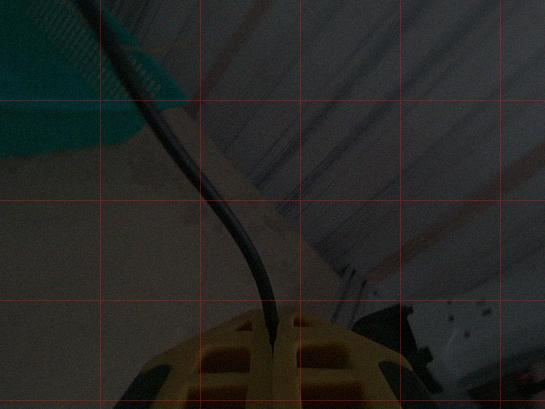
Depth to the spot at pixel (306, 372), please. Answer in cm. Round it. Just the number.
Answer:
6
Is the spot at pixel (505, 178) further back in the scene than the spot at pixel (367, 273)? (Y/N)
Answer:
N
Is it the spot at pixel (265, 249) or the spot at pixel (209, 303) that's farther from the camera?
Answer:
spot at pixel (265, 249)
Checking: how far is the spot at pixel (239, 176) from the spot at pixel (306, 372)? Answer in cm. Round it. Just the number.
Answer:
58
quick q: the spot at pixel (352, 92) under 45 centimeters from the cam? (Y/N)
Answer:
N
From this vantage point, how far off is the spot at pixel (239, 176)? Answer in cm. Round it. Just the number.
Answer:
63
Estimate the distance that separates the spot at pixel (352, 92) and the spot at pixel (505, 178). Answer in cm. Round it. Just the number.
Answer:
29
